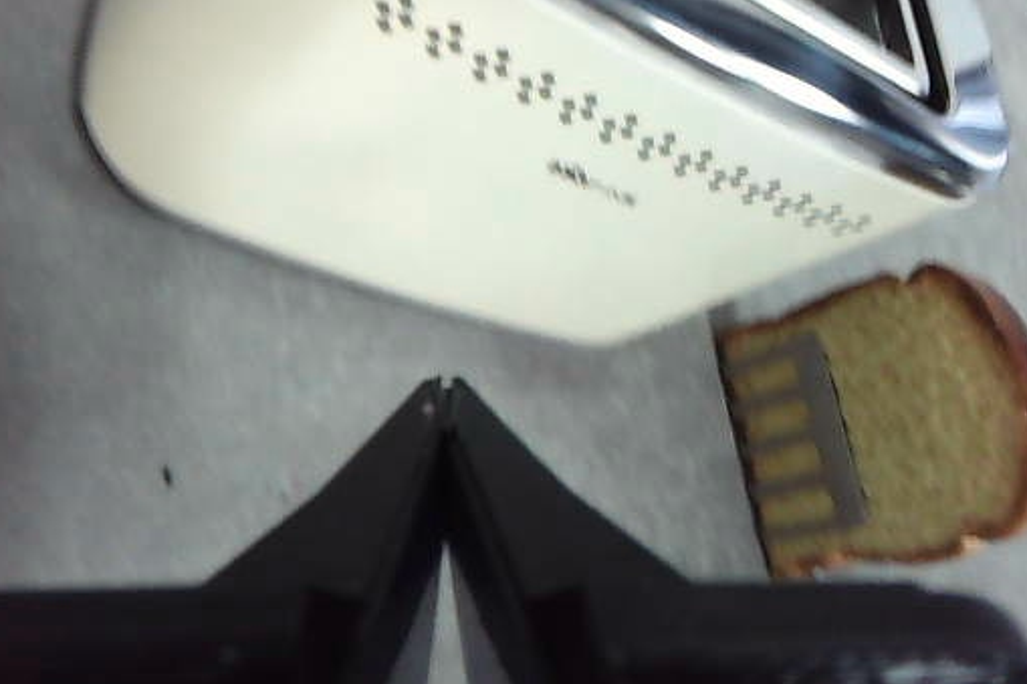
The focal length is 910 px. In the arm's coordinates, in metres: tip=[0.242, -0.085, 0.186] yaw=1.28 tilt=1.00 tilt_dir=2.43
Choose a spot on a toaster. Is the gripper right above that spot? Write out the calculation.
Toaster: pixel (569, 39)
Spot straight below the gripper: (108, 578)
Gap right in the picture ≈ 0.039 m
Gap up in the picture ≈ 0.094 m
Picture right, in the arm's axes = (cos(yaw), sin(yaw)) = (cos(1.28), sin(1.28)) = (0.287, 0.958)
Picture up, in the arm's axes = (-sin(yaw), cos(yaw)) = (-0.958, 0.287)
Move = gap right × picture right + gap up × picture up = 0.039 × (0.287, 0.958) + 0.094 × (-0.958, 0.287) = (-0.079, 0.064) m
Target = tip + move = (0.242, -0.085) + (-0.079, 0.064) = (0.163, -0.021) m
Length of the move = √((-0.079)² + 0.064²) = 0.102 m
Lined up (within 0.02 m)? 0.102 ≥ 0.02, so no
